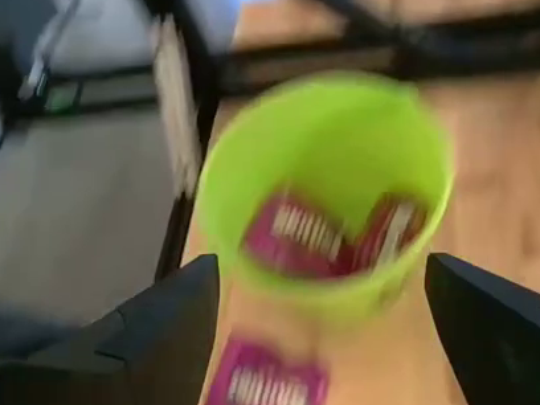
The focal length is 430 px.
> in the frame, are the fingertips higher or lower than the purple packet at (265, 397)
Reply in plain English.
In the frame, the fingertips appear higher than the purple packet at (265, 397).
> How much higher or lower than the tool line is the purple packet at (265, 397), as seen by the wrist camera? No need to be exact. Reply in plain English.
I'd say 177 mm down.
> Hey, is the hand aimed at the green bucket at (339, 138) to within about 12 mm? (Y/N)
N
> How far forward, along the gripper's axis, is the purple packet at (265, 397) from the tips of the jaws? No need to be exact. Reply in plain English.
133 mm in the pointing direction.
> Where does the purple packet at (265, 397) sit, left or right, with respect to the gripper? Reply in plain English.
Hmm, left.
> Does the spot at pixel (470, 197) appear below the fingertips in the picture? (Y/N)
N.
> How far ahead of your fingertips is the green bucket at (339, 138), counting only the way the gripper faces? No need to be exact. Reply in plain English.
Approximately 206 mm.
